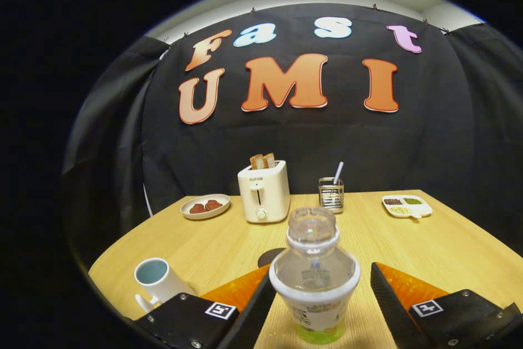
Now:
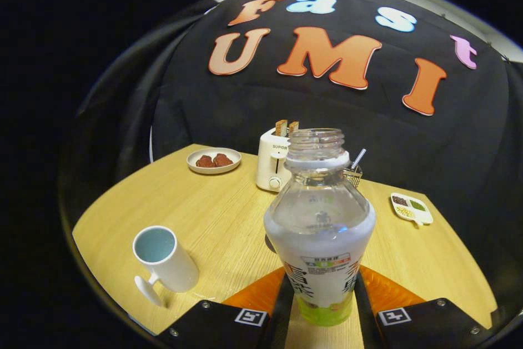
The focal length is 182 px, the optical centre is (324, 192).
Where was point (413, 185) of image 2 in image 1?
[402, 183]
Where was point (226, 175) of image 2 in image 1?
[218, 218]
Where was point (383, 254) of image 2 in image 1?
[384, 256]
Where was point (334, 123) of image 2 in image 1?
[307, 146]
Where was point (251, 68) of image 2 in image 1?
[218, 111]
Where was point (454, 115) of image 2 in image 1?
[417, 104]
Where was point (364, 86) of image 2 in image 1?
[324, 102]
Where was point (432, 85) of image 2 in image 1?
[387, 81]
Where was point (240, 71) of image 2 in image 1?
[210, 116]
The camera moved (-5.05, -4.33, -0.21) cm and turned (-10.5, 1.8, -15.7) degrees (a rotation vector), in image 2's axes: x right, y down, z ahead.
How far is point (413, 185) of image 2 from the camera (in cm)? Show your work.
In image 1: (402, 183)
Lens distortion: too large to triangulate
Estimated depth ≈ 73.2 cm
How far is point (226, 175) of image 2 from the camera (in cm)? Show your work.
In image 1: (218, 218)
Lens distortion: too large to triangulate
Estimated depth ≈ 51.3 cm
